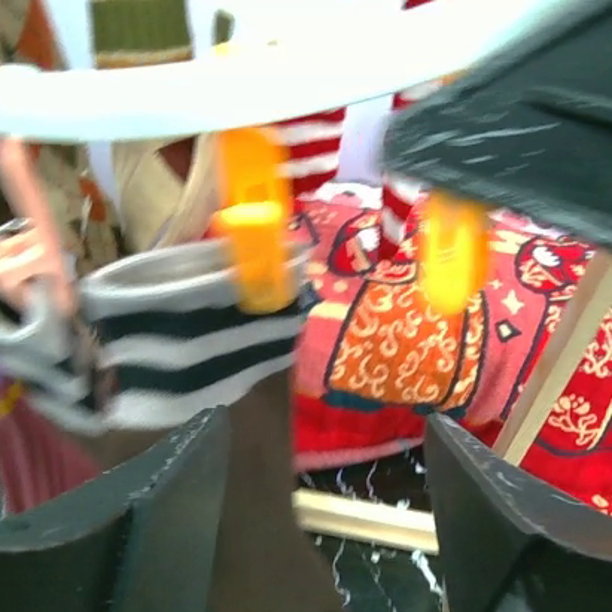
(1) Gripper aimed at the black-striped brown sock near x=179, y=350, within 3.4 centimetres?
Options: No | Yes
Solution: No
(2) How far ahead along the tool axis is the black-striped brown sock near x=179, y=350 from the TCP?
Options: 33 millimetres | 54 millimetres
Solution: 33 millimetres
